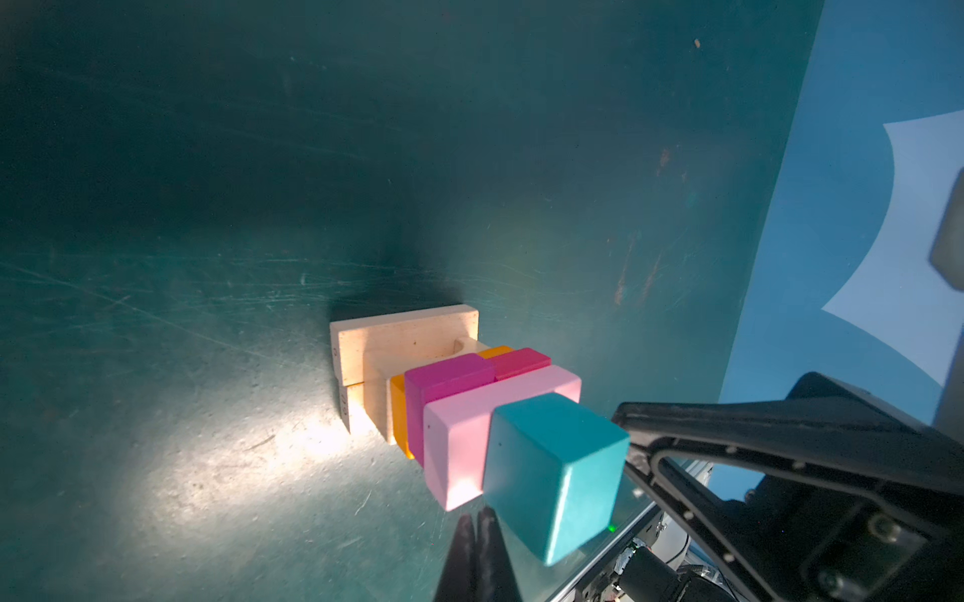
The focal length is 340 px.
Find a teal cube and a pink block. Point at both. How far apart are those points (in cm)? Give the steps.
Teal cube: pixel (557, 450), depth ≈ 8.9 cm
Pink block: pixel (460, 415), depth ≈ 10.2 cm
Offset in the image plane ≈ 2.7 cm
Depth offset = 10.2 - 8.9 = 1.3 cm
Distance = √(offset in the image plane² + depth offset²) = √(2.7² + 1.3²) = 3.0 cm
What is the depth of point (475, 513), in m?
0.255
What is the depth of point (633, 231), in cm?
27.9
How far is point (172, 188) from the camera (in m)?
0.112
